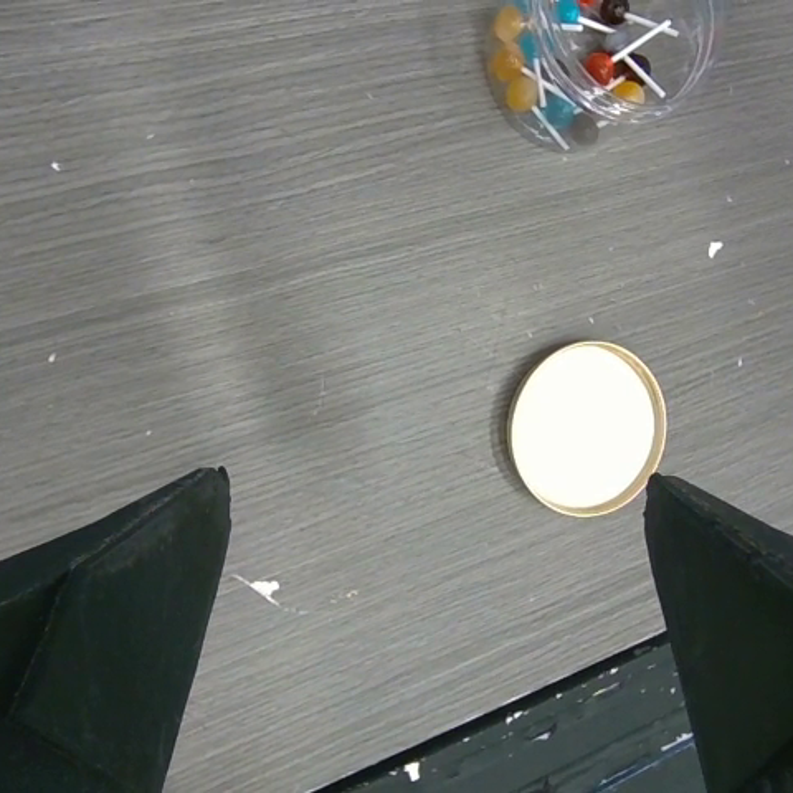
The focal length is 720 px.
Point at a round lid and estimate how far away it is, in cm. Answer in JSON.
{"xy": [585, 430], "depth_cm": 35.3}
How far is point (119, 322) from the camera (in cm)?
28.2
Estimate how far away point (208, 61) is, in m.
0.29
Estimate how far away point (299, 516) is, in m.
0.31
